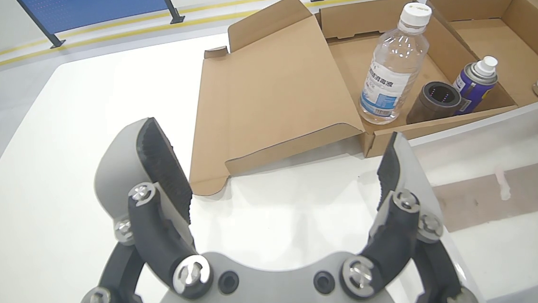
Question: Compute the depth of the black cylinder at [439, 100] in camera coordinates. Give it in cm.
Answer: Approx. 32.7 cm

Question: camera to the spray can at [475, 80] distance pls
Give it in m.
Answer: Approx. 0.289 m

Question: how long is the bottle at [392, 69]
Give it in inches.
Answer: Approx. 7.2 in

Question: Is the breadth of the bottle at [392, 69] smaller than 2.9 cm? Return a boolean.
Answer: False

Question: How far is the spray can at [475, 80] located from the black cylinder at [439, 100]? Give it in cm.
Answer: Approx. 5.1 cm

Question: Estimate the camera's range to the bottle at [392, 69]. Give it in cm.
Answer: Approx. 28.9 cm

